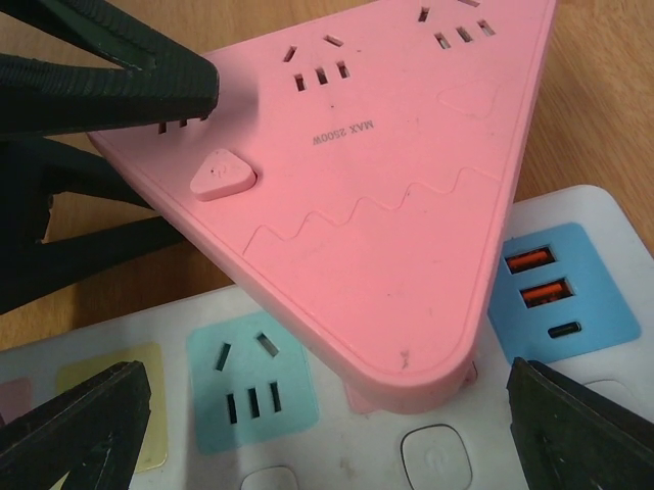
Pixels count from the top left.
(1) Straight-line distance, gripper fingertips to the socket seen at <250, 377>?
Solution: 2.6 cm
